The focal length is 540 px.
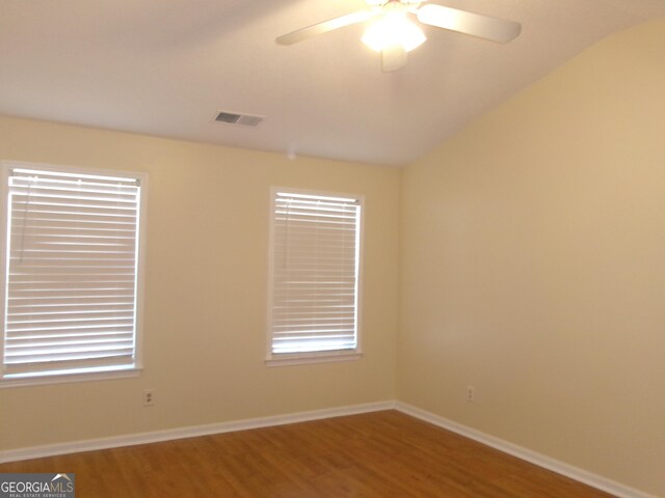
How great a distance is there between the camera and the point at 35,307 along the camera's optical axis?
3.82 metres

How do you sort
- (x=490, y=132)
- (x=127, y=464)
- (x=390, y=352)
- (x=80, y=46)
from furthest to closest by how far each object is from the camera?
(x=390, y=352), (x=490, y=132), (x=127, y=464), (x=80, y=46)

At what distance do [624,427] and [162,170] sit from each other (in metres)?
3.73

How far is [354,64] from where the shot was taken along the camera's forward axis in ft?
11.6

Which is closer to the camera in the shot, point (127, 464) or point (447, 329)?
point (127, 464)

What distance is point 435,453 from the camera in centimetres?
409

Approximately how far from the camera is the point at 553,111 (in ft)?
12.8

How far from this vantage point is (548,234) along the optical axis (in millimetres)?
3918

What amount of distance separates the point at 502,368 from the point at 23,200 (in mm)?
3756

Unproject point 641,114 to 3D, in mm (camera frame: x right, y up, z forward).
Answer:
(1931, 840, 3373)

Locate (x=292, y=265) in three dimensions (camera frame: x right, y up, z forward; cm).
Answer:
(-36, -14, 485)

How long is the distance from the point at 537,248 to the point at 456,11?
7.42 feet

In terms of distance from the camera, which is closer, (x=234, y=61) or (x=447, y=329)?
(x=234, y=61)

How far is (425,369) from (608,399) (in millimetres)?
1783

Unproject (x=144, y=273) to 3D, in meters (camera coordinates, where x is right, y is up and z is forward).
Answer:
(-1.45, -0.19, 4.16)

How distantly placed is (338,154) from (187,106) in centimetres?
154

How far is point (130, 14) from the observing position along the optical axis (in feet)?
9.15

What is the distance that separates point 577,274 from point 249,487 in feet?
8.51

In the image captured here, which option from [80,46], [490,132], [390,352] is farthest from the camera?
[390,352]

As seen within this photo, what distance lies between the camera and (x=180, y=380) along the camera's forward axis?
4.32 metres

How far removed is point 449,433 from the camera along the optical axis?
4594mm

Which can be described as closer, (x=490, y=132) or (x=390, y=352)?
(x=490, y=132)

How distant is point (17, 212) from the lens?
3.77 metres
